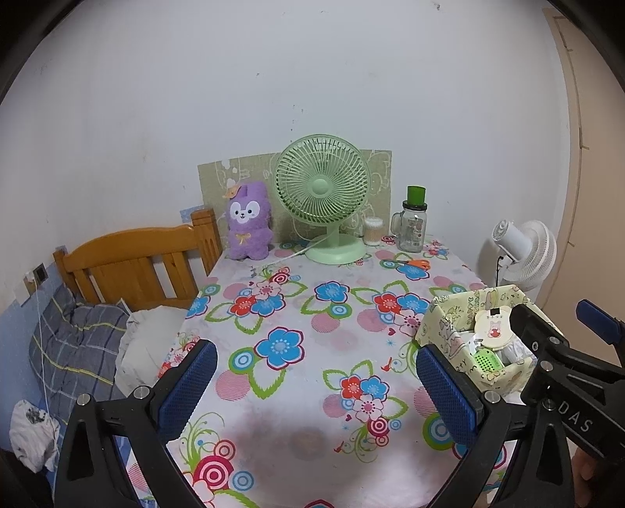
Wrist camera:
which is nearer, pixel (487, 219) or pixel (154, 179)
pixel (154, 179)
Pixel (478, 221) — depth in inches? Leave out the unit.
30.6
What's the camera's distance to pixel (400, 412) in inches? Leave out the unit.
10.6
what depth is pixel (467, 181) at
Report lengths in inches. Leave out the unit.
27.4
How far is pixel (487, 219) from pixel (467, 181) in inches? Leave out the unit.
7.8
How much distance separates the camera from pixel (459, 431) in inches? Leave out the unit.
2.4
